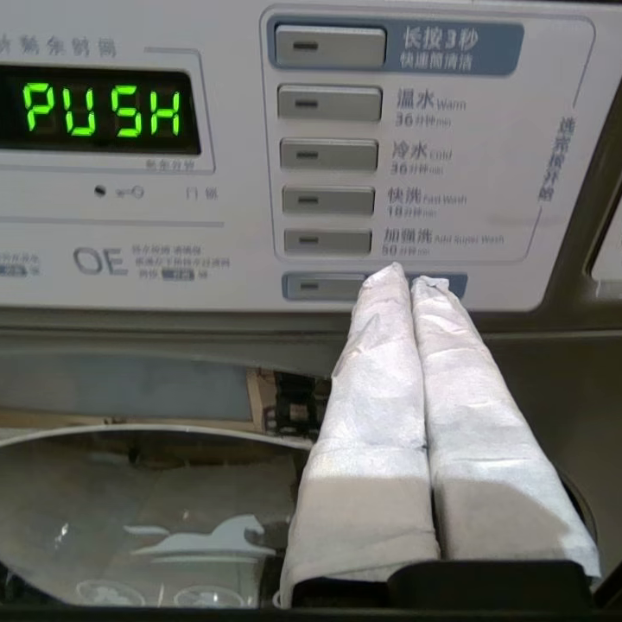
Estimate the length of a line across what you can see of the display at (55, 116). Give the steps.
Physical size ≈ 2.4 cm
Endpoints: (54, 149), (58, 66)
Size in pixels = √((58 − 54)² + (149 − 66)²) = 83 px
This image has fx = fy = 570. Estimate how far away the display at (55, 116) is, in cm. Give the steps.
Distance from the camera = focal length × physical size ÷ size in pixels = 570 × 2.4 ÷ 83 = 16.5 cm
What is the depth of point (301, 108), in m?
0.162
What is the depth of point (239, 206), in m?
0.184
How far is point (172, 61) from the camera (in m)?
0.153
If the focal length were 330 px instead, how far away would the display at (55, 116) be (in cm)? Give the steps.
Distance from the camera = focal length × physical size ÷ size in pixels = 330 × 2.4 ÷ 83 = 9.5 cm
